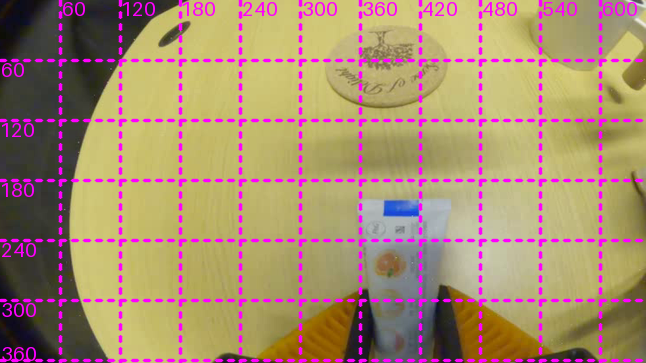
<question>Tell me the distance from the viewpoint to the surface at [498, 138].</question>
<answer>~16.1 centimetres</answer>
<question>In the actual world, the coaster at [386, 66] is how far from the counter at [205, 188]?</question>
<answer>~17.8 centimetres</answer>
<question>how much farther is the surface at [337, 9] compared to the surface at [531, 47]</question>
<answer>~5.4 centimetres</answer>
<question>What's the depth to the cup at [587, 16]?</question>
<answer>~9.9 centimetres</answer>
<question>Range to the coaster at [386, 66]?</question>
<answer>~19.8 centimetres</answer>
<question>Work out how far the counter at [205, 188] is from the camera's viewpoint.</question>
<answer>~20.7 centimetres</answer>
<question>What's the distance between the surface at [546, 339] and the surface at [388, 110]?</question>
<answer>~22.1 centimetres</answer>
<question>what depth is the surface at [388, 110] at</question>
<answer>~18.8 centimetres</answer>
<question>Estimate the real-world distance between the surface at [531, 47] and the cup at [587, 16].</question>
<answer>~7.8 centimetres</answer>
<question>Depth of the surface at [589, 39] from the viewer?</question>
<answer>~11.6 centimetres</answer>
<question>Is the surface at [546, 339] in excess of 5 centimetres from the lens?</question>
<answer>yes</answer>
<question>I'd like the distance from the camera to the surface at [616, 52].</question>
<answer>~14.4 centimetres</answer>
